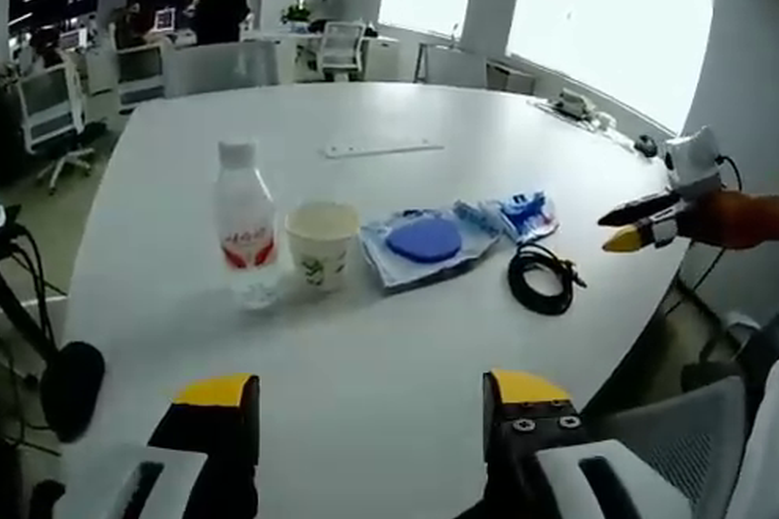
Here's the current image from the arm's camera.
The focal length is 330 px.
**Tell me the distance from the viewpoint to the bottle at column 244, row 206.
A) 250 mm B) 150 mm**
A) 250 mm

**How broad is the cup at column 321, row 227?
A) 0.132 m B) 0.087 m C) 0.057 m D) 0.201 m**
C) 0.057 m

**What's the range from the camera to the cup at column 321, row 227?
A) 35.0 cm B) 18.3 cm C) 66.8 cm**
A) 35.0 cm

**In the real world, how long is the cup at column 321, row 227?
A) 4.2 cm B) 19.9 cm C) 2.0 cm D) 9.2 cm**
D) 9.2 cm

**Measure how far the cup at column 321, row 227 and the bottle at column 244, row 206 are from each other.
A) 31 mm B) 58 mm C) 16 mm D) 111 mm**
D) 111 mm

